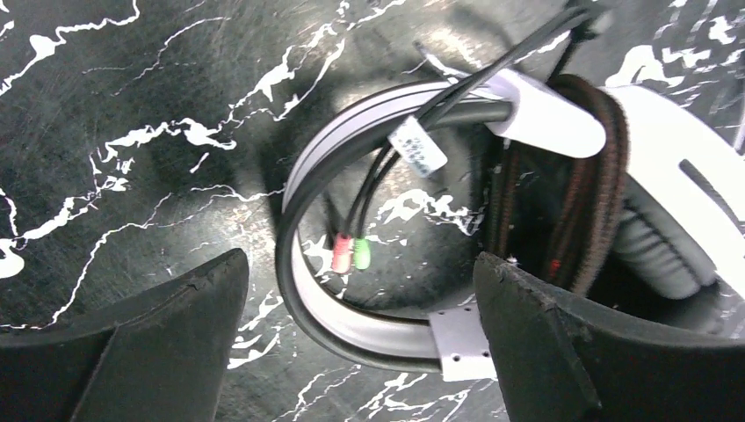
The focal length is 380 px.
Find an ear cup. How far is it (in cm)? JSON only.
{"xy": [655, 248], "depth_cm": 13.9}
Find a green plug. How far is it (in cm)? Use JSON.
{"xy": [360, 242], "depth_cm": 19.2}
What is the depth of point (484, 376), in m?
0.205
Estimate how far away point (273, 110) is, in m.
0.165
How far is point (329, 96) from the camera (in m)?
0.170
